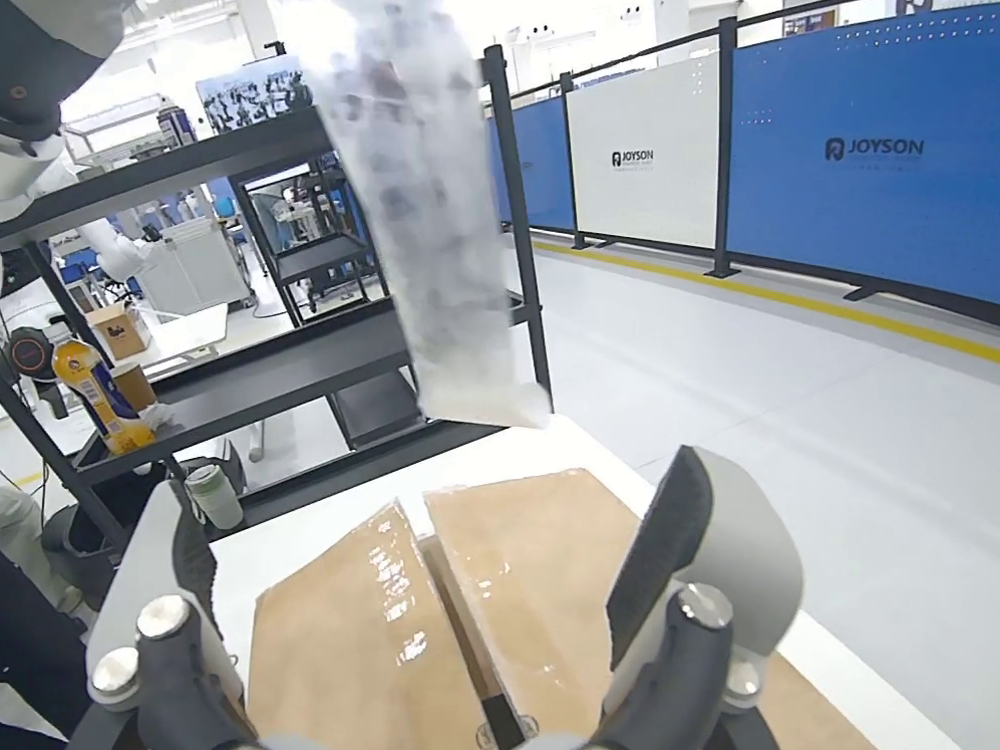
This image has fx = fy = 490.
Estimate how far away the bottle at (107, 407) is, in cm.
67.1
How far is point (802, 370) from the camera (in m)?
1.649
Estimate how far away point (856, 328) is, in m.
1.794
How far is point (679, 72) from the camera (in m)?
2.290
